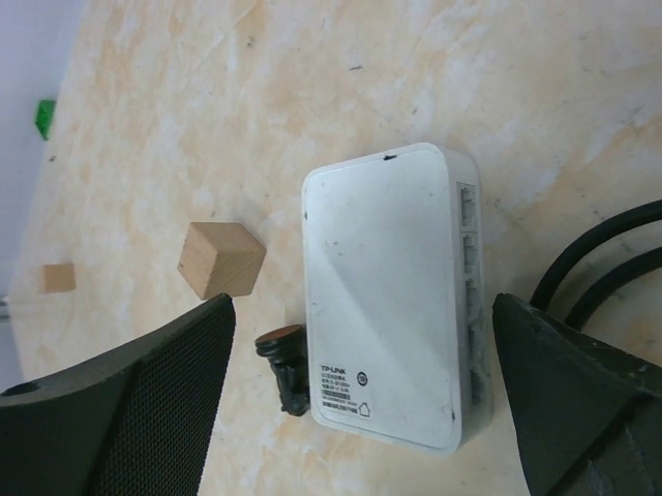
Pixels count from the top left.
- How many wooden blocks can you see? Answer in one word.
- Two
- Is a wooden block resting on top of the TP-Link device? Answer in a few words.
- No, nothing is on it.
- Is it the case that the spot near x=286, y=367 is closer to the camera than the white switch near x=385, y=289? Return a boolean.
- False
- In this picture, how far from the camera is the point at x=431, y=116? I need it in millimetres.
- 167 mm
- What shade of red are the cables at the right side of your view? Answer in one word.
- Black
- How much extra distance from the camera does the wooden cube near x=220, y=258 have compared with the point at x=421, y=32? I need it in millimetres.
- 51 mm
